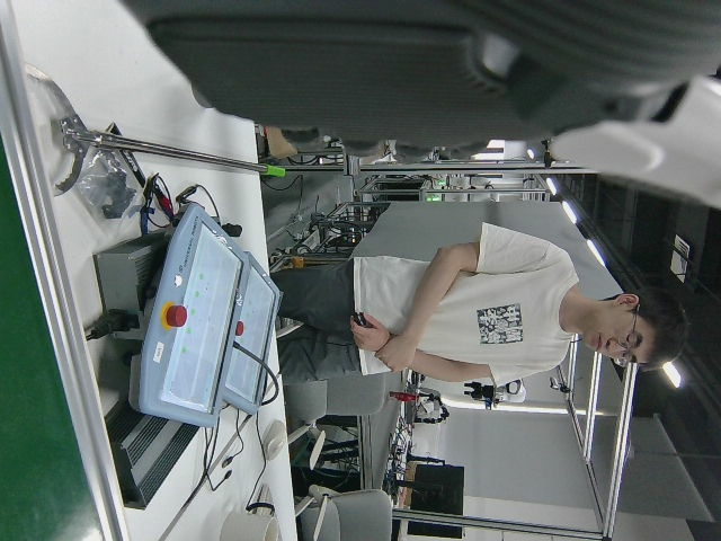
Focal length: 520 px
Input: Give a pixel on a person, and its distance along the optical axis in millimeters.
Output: (x=452, y=317), 1382 millimeters
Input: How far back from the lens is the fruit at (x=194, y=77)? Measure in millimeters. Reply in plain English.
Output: I don't see the fruit anywhere in the frame.
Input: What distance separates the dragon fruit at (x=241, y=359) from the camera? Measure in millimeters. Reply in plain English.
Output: This photo doesn't show any dragon fruit.
